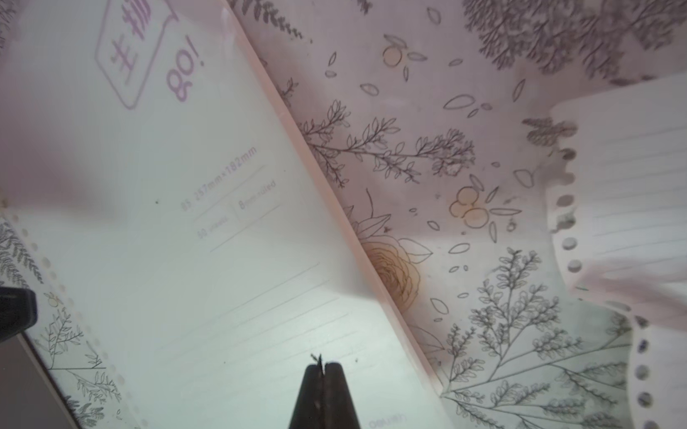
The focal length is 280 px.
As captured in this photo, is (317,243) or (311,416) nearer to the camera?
(311,416)

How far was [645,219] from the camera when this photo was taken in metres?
0.119

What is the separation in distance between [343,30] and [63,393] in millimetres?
281

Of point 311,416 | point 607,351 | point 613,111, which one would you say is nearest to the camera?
point 311,416

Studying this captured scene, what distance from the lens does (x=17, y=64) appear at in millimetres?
132

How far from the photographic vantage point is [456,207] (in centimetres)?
12.6

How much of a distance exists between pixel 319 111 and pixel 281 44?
1.17 inches

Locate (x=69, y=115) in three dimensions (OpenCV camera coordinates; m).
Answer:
(-0.143, -0.048, 0.135)

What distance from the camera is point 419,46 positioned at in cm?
11.4

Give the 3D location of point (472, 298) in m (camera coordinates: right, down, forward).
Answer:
(0.059, 0.037, 0.135)

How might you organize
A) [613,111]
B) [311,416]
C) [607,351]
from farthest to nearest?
[607,351], [613,111], [311,416]

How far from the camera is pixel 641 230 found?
0.395 ft

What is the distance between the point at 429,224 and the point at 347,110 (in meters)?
0.059

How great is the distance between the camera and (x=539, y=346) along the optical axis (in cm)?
13.8

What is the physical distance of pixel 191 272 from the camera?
0.472ft

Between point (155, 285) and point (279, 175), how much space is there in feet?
0.315

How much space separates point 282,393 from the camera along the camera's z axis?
0.152 metres

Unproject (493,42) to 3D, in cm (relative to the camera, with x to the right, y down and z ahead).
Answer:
(5.6, -6.0, 11.1)

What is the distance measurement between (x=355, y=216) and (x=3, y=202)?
209mm

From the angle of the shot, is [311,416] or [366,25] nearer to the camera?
[311,416]

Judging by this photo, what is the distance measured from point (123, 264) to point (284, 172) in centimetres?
10.9

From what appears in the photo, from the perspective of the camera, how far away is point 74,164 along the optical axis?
0.139 m

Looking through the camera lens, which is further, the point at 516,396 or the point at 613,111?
the point at 516,396
